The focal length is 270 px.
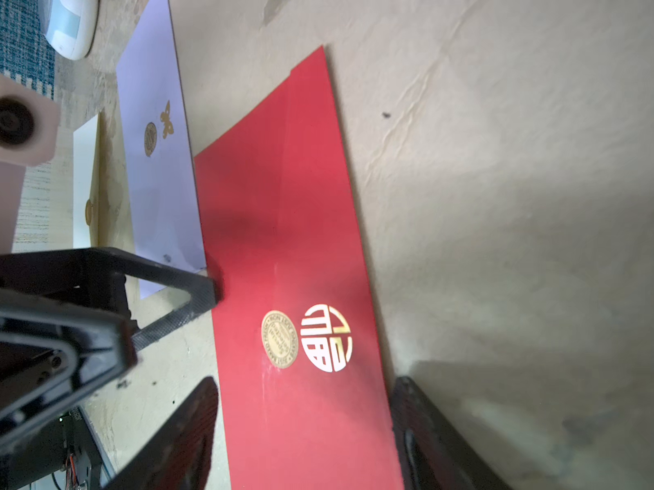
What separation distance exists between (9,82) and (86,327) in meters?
0.106

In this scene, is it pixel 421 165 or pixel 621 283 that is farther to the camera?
pixel 421 165

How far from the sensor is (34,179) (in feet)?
1.594

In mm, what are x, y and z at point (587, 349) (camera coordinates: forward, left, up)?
(74, -64, -24)

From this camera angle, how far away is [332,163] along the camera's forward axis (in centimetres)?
11.6

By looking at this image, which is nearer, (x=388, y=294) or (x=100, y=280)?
(x=388, y=294)

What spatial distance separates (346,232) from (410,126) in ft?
0.139

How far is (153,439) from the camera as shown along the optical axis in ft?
0.215

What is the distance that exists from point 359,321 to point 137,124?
9.95 inches

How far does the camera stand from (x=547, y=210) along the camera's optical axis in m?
0.078

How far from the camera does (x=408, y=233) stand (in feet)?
0.324

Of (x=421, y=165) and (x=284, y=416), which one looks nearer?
(x=421, y=165)

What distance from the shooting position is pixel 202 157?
172 millimetres

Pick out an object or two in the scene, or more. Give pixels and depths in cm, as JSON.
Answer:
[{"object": "round gold seal", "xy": [279, 338], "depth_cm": 13.4}]

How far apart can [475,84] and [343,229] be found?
0.200 feet

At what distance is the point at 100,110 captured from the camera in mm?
295

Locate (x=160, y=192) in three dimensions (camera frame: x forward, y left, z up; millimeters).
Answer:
(206, 132, 39)

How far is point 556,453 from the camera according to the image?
77 mm
